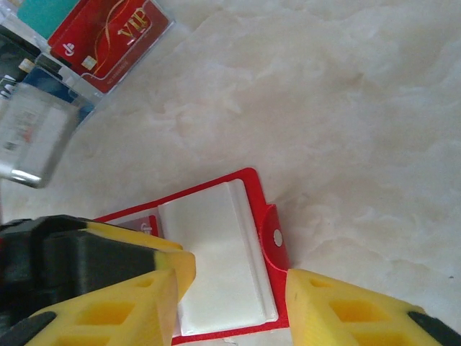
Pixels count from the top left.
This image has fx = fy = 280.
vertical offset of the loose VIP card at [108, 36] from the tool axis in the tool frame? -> Up 7.5 centimeters.
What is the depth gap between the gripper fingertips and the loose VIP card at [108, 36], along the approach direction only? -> ~19.9 centimeters.
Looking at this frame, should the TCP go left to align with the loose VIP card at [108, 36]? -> Yes.
